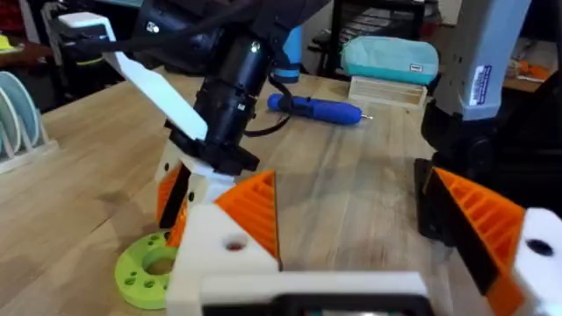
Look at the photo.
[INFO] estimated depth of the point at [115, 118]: 63.3 cm
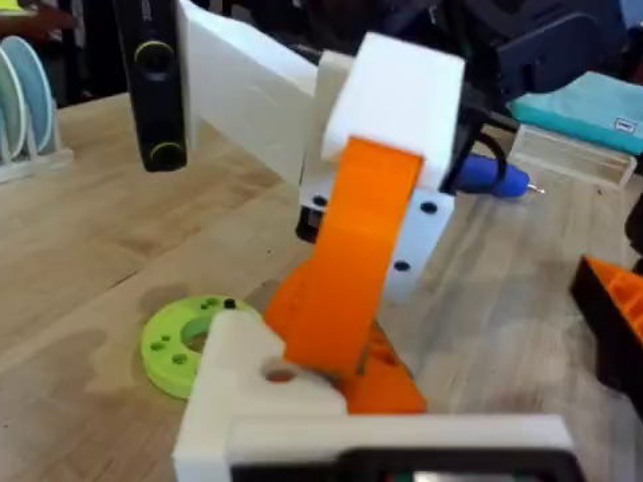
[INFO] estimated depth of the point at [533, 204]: 67.1 cm
